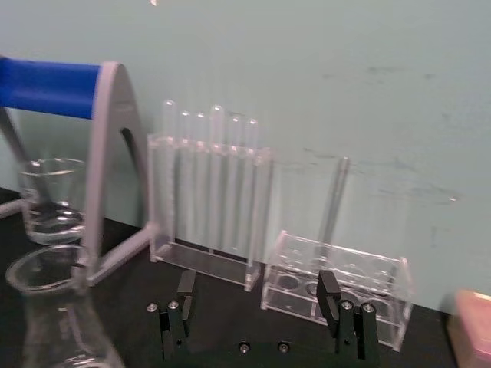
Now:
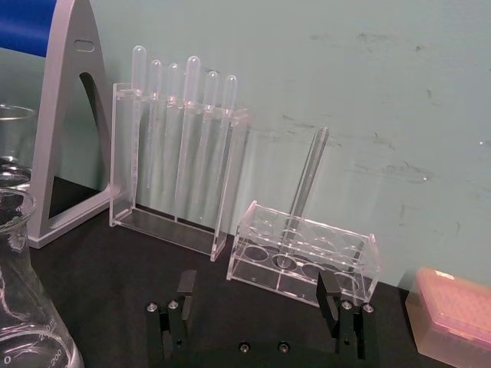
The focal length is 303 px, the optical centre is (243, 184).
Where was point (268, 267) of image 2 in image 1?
[300, 296]
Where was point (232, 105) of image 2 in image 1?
[255, 144]
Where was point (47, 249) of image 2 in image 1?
[100, 286]
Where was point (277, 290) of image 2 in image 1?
[312, 318]
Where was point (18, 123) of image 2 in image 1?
[70, 174]
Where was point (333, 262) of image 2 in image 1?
[365, 288]
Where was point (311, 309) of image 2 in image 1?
hidden
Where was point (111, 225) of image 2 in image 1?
[153, 260]
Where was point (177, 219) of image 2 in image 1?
[213, 251]
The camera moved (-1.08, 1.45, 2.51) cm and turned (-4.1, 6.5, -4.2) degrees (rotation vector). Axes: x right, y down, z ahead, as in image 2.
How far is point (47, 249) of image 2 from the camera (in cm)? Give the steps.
Same point in image 1: (100, 286)
Lens distortion: small
Corrected for the turn = (100, 286) rotated by (4.1, -6.5, 4.2) degrees = (52, 256)
Parallax in y = 256 - 249 = 7 px, too small to triangulate
Depth ≈ 33.8 cm
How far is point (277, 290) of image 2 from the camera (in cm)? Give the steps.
Same point in image 1: (312, 318)
Lens distortion: small
Corrected for the turn = (312, 318) rotated by (4.1, -6.5, 4.2) degrees = (266, 294)
Parallax in x = 266 - 277 = -11 px
Pixels from centre = 266 - 243 = 23 px
Depth = (focal length * move right - pixels from centre * move ahead) / parallax = (303 * (-1.08) - 23 * 2.51) / (-11) = (-327.24 - 57.73) / (-11) = -384.97 / (-11) = 35.0 cm
